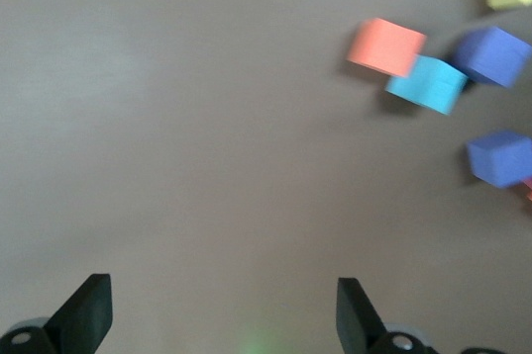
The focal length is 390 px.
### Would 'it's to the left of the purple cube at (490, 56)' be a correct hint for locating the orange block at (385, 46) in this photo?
yes

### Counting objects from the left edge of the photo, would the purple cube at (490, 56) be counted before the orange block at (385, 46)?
no

